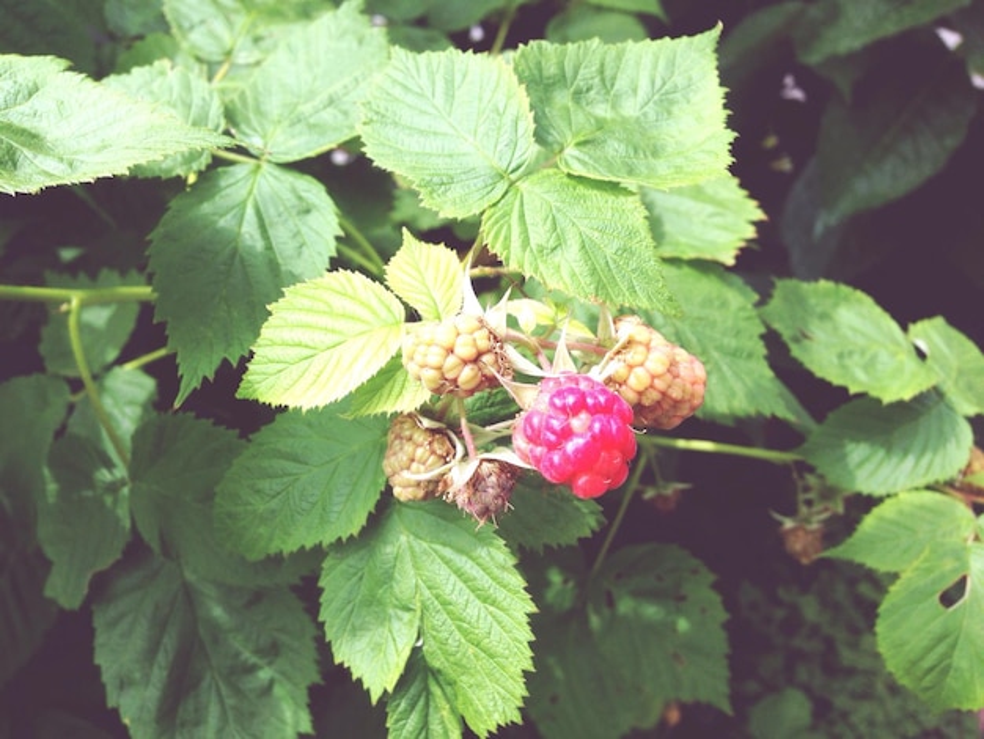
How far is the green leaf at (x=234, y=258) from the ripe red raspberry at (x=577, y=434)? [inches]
3.4 inches.

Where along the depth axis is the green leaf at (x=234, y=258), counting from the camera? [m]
0.251 metres.

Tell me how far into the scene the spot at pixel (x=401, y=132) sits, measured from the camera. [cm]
24.2 centimetres.

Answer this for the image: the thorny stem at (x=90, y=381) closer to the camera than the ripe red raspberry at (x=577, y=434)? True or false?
False.

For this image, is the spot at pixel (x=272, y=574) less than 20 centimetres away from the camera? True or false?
False.

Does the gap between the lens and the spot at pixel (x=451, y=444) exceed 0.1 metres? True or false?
True.

